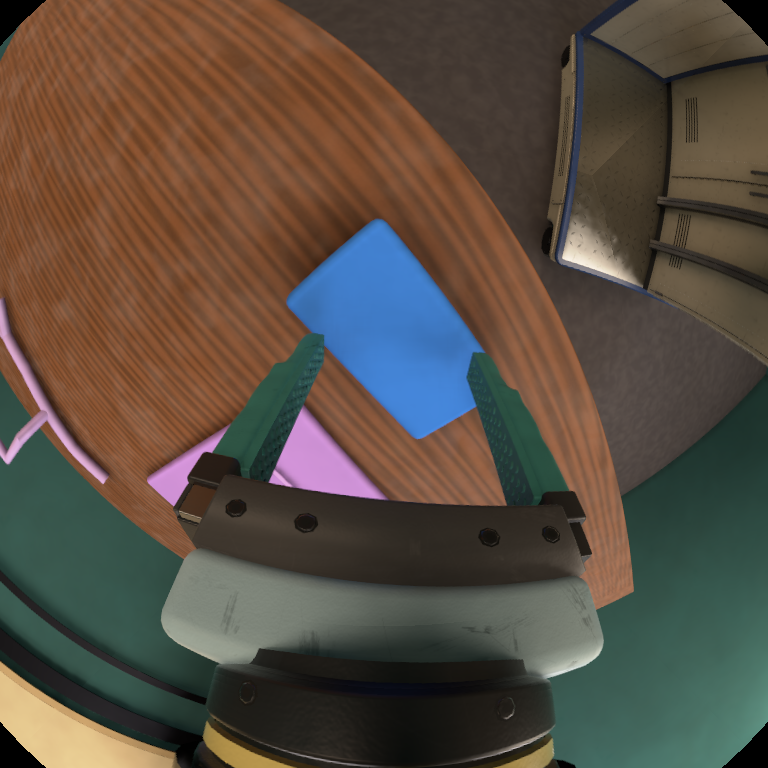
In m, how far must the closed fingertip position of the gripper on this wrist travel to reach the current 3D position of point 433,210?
0.10

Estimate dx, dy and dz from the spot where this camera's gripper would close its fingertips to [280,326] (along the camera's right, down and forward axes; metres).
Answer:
(-0.083, -0.027, 0.046)

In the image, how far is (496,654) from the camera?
0.109 feet

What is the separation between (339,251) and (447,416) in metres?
0.12

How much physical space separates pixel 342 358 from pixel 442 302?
6.9 cm

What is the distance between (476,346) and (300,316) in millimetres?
106

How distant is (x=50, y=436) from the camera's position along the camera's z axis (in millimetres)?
335

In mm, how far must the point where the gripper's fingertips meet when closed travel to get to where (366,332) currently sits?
25

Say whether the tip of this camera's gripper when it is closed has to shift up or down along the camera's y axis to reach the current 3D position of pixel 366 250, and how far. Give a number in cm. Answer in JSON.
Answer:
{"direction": "up", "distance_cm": 5.5}

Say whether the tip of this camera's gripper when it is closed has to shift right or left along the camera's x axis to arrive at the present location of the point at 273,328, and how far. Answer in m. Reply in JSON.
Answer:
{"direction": "left", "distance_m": 0.089}

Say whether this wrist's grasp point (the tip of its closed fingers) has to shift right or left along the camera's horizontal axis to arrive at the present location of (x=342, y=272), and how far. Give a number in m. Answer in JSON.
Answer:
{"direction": "left", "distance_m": 0.030}

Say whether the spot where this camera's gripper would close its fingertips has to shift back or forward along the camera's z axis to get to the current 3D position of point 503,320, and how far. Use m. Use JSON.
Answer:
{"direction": "forward", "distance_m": 0.035}

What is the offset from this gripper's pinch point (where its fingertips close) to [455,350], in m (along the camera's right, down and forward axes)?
(0.035, -0.005, 0.012)

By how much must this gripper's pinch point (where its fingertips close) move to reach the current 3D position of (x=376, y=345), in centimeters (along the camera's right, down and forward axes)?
(-1.2, -0.7, 1.4)

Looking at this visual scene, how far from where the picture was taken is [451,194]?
0.531 feet

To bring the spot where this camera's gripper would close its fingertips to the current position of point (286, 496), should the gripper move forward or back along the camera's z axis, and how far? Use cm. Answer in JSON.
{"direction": "back", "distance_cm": 10.8}

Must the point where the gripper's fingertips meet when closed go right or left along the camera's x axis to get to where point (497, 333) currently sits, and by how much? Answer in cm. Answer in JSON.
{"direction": "right", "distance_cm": 7.3}

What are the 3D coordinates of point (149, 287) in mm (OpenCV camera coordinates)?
(-197, -81, 198)

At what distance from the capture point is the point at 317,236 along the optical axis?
7.09 inches

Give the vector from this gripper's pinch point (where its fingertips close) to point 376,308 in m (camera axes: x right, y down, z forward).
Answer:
(-0.012, -0.027, 0.002)
